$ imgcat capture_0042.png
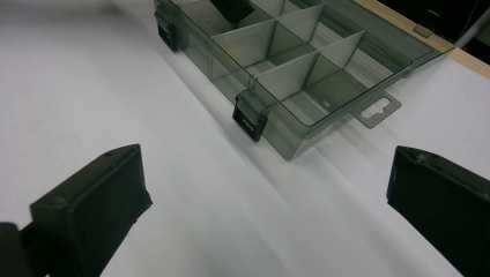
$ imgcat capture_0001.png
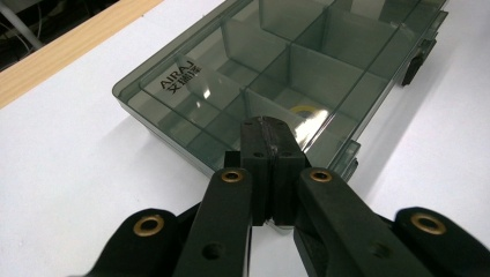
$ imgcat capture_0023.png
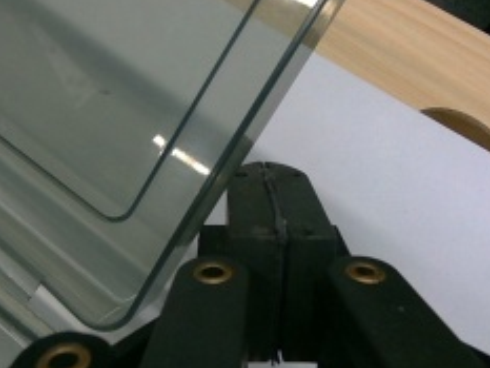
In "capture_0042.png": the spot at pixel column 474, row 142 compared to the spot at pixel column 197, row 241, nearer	the spot at pixel column 197, row 241
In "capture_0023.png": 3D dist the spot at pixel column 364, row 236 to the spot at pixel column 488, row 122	0.107m
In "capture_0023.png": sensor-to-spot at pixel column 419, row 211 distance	0.148m
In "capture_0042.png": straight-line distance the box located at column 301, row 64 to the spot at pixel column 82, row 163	0.161m
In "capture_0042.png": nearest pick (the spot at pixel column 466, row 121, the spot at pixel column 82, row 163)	the spot at pixel column 82, row 163
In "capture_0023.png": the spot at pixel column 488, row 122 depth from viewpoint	0.207m
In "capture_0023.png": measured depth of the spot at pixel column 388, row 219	0.145m
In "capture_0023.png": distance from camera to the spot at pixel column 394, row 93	0.206m
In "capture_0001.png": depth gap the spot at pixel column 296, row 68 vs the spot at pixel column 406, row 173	0.026m
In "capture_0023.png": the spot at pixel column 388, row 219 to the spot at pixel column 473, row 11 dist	1.370m
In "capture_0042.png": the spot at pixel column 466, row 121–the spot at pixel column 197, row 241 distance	0.256m
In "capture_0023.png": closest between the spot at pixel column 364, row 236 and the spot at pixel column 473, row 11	the spot at pixel column 364, row 236
